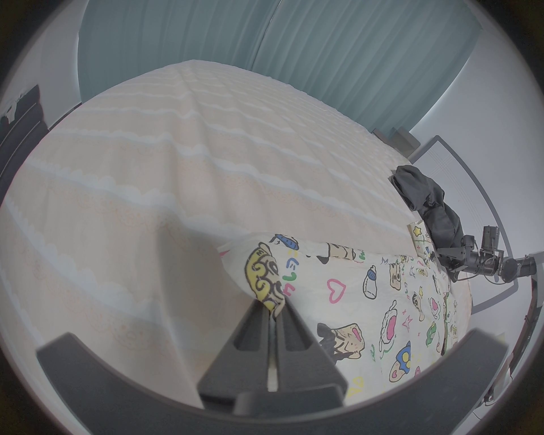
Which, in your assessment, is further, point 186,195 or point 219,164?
point 219,164

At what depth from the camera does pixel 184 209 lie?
108mm

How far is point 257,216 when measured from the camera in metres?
0.132

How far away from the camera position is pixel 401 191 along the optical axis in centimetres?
35.3

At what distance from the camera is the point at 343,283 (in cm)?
11.7

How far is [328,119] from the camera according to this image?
48.1cm

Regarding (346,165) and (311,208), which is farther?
(346,165)

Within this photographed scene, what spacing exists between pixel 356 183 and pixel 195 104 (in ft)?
1.069

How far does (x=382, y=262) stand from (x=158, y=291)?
0.712 feet

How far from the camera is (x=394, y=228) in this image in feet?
0.771

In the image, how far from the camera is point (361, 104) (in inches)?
38.19

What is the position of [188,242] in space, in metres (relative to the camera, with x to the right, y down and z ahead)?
(-0.060, 0.018, 0.097)

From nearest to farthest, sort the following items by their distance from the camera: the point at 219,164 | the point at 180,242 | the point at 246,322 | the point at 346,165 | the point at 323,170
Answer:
1. the point at 246,322
2. the point at 180,242
3. the point at 219,164
4. the point at 323,170
5. the point at 346,165

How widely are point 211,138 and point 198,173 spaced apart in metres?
0.069

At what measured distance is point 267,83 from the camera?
1.683 ft

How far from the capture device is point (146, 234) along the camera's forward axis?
87mm

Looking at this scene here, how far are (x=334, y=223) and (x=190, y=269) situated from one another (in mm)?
155

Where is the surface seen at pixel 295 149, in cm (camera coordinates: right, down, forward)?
(3.9, -11.1, 22.7)

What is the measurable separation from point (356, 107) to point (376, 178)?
3.903 ft

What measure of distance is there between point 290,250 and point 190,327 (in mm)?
88

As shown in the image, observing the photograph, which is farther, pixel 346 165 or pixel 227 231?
pixel 346 165

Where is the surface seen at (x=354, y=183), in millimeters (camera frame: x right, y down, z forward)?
(158, -65, 254)

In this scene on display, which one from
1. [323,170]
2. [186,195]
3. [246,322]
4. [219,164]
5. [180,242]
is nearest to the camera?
[246,322]
